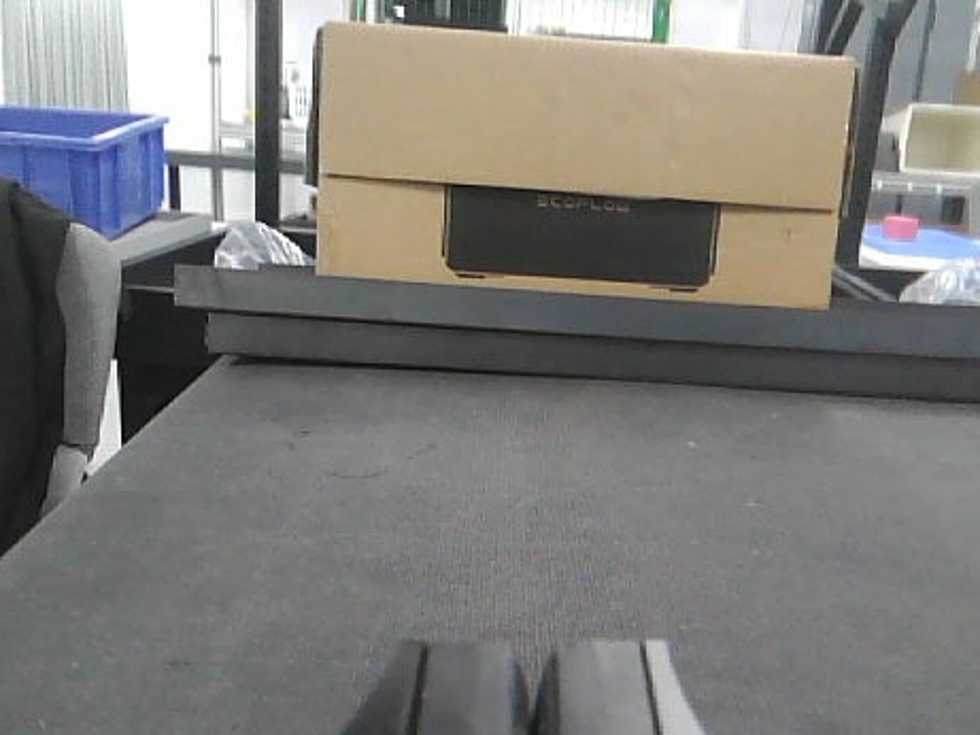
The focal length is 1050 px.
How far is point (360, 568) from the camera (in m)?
0.555
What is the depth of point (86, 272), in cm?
114.1
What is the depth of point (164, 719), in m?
0.419
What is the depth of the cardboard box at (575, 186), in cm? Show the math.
Actual size ≈ 21.7 cm
Edge pixels: (568, 292), (586, 40)
Size in the image = √((586 − 568)² + (292 − 40)²) = 253 px
Distance = focal length × actual size ÷ size in the image = 1050 × 21.7 ÷ 253 = 90.1 cm
